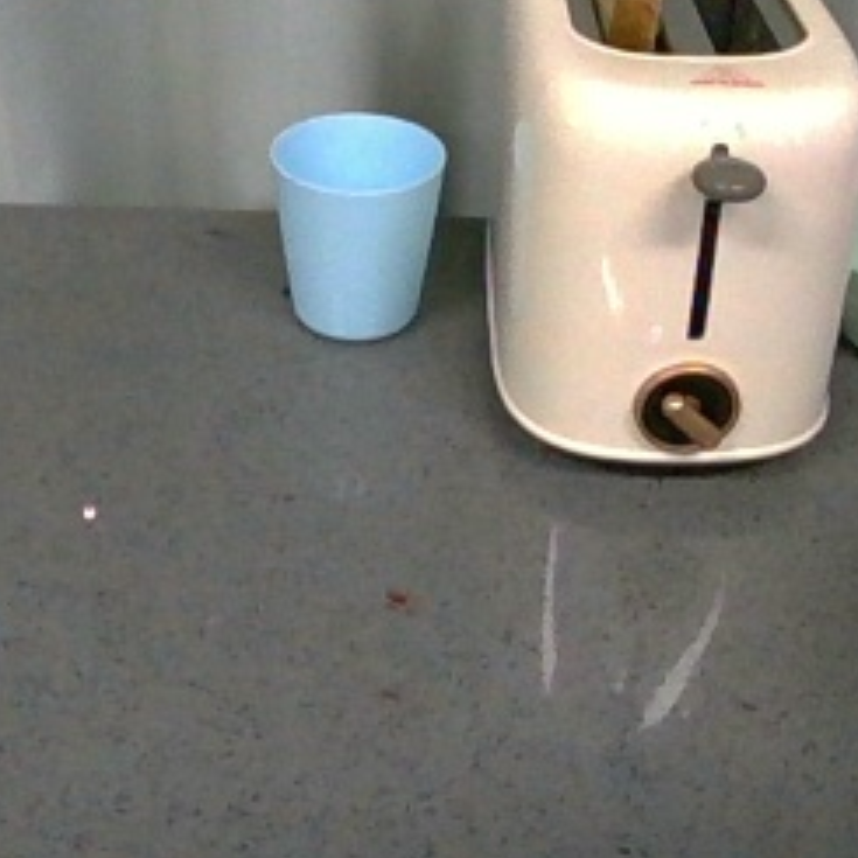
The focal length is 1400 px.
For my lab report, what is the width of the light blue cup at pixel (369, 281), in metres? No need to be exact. roughly 0.07 metres
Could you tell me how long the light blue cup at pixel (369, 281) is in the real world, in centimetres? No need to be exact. roughly 11 centimetres
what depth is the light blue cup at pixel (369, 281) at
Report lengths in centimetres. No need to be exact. roughly 63 centimetres
